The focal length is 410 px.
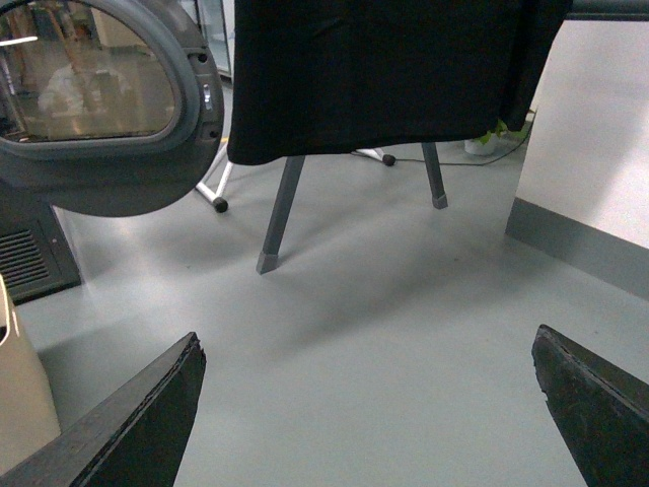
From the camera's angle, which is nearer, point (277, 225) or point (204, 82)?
point (204, 82)

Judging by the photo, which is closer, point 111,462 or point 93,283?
point 111,462

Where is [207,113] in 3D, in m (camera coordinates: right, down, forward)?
(-0.177, -0.205, 0.609)

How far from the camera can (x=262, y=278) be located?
3.403 feet

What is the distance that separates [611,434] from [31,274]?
1211 millimetres

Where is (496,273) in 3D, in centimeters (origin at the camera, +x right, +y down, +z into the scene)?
(45.0, 6.5, 105.4)

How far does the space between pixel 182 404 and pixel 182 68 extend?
585 millimetres

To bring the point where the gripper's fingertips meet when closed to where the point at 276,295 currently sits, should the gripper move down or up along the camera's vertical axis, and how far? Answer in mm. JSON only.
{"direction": "down", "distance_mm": 91}

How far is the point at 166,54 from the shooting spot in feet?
1.821

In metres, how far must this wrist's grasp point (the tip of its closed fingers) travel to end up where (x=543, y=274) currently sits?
1.103

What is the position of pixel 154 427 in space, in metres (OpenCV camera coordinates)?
(-0.032, 0.034, 0.076)

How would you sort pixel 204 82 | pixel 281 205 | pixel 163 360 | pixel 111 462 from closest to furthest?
pixel 111 462 → pixel 163 360 → pixel 204 82 → pixel 281 205

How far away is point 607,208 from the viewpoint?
3.039 ft

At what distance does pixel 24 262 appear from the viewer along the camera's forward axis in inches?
38.81

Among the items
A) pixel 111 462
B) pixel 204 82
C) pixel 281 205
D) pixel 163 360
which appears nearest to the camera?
pixel 111 462

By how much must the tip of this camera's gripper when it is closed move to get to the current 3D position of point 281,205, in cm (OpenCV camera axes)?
(-10.7, -12.1, 82.9)

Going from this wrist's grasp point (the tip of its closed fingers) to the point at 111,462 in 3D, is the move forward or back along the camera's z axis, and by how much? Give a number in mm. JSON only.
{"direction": "back", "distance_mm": 36}

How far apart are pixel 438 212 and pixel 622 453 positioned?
1363mm

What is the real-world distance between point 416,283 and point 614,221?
47.3 cm

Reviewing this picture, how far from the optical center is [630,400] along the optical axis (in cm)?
7.2

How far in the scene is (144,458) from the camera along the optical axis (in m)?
0.074

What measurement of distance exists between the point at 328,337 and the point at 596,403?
0.794 metres

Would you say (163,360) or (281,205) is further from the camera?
(281,205)

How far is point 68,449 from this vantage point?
6.4cm

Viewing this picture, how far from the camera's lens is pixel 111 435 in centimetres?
6.6

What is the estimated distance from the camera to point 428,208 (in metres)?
1.417

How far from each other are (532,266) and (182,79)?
0.965 meters
